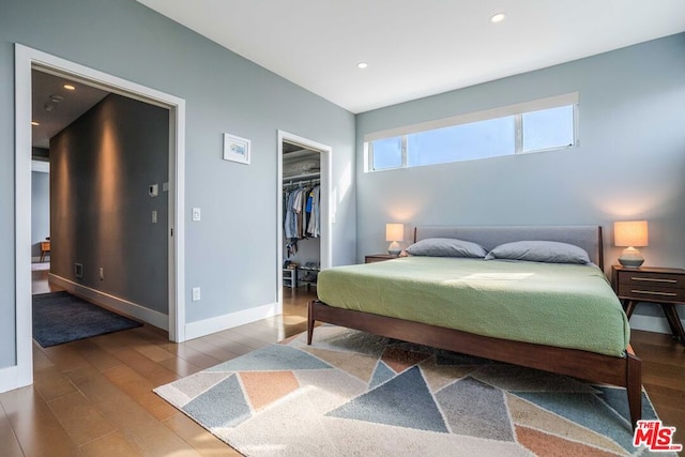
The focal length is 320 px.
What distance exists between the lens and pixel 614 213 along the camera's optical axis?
3168 mm

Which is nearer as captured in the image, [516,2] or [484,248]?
[516,2]

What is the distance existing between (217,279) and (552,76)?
13.5 feet

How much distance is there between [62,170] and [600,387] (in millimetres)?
7117

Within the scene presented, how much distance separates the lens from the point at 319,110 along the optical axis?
4273mm

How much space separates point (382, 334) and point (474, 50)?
2.83 m

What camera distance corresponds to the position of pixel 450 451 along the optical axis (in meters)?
1.35

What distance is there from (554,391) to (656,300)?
160cm

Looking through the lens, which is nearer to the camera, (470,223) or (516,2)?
(516,2)

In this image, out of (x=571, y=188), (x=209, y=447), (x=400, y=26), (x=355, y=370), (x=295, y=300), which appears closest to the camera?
(x=209, y=447)

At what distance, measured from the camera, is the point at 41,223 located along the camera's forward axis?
28.4ft

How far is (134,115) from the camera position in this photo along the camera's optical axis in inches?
138

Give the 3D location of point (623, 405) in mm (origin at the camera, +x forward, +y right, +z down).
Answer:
(1697, 1489, 936)

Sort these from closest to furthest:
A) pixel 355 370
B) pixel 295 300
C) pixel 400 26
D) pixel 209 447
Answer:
1. pixel 209 447
2. pixel 355 370
3. pixel 400 26
4. pixel 295 300

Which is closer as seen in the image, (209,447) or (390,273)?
(209,447)

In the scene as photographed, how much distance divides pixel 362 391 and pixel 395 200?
10.3 ft

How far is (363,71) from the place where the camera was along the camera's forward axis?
3580 millimetres

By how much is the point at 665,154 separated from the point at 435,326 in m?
2.89

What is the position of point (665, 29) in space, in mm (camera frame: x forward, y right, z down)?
(2842, 2864, -1767)

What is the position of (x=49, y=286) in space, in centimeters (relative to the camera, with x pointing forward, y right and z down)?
(514, -470, 93)

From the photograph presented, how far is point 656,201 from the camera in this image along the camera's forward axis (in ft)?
9.83

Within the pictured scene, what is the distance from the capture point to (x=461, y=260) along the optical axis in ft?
11.0

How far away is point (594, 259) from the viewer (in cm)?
317
